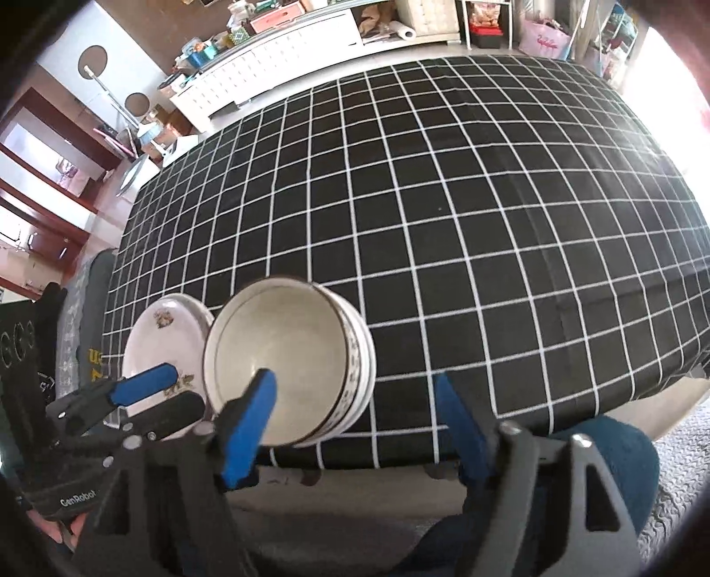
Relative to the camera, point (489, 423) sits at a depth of 74 millimeters.
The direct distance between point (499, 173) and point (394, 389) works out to 248 millimeters.
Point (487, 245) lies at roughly 227 millimeters from the camera.
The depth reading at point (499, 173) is 242 millimeters.
